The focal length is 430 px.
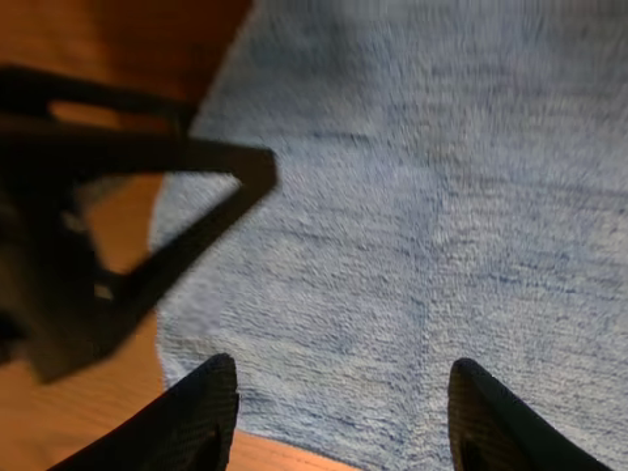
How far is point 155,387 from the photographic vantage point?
0.278m

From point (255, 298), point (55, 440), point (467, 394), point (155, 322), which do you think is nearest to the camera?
point (467, 394)

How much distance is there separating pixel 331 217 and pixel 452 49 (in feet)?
0.301

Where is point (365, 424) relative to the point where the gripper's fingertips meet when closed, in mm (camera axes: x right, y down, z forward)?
(23, 70, 138)

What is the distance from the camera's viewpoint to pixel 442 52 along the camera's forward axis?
17.3cm

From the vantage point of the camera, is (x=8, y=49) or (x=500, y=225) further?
(x=8, y=49)

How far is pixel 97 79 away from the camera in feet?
0.764

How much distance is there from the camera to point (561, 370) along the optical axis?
0.189 meters

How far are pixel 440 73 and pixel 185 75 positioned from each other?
124 mm

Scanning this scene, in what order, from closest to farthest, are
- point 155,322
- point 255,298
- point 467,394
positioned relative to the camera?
point 467,394 < point 255,298 < point 155,322

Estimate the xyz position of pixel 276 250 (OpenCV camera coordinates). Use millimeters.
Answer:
(-19, 8, 223)

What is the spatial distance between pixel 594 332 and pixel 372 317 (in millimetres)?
101

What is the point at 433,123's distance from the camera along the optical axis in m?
0.181

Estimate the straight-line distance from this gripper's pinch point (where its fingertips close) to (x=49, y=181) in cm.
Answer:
7.9

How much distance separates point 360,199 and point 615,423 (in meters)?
0.159

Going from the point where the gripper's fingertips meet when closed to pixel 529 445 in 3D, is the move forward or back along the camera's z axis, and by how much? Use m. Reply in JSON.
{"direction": "back", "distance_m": 0.038}

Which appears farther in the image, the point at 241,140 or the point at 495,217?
the point at 241,140

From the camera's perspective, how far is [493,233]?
185 mm

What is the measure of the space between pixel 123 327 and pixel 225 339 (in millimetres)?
135

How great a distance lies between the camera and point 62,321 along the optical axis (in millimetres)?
106

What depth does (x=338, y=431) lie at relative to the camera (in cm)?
24.0

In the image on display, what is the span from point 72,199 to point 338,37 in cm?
13.4

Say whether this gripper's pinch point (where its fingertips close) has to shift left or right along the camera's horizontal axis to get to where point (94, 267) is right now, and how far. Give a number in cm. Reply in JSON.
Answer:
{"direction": "left", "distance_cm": 6.1}

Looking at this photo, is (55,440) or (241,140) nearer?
(241,140)

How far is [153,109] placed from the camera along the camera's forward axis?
0.197 metres

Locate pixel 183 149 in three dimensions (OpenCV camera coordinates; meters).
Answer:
(-0.036, -0.024, 0.119)

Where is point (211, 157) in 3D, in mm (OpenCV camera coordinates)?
(-30, -23, 126)
